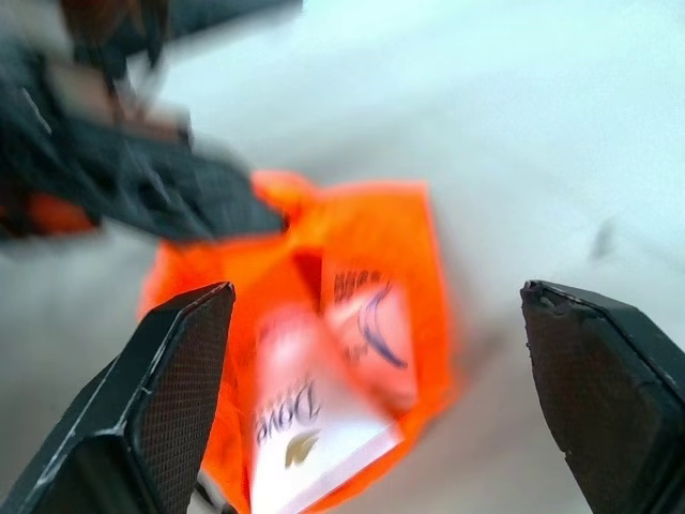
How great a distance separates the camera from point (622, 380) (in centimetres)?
6.5

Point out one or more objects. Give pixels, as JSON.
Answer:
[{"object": "tube", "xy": [309, 418]}]

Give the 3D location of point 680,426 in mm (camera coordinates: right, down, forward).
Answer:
(47, 23, 56)

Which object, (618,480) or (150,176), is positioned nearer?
(618,480)

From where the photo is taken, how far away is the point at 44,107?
0.352 feet

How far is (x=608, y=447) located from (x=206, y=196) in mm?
100

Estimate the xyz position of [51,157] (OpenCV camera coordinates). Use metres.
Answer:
(-0.073, -0.026, 0.108)

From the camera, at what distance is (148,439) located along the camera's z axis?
6.0 centimetres

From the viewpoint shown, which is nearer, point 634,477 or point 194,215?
point 634,477

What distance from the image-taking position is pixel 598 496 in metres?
0.07

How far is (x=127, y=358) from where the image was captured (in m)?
0.07

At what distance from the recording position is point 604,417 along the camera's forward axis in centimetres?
6.9

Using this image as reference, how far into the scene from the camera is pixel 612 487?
0.07 m

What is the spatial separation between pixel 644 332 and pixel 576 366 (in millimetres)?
13

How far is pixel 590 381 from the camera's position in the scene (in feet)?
0.24

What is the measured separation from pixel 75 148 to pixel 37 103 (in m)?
0.01
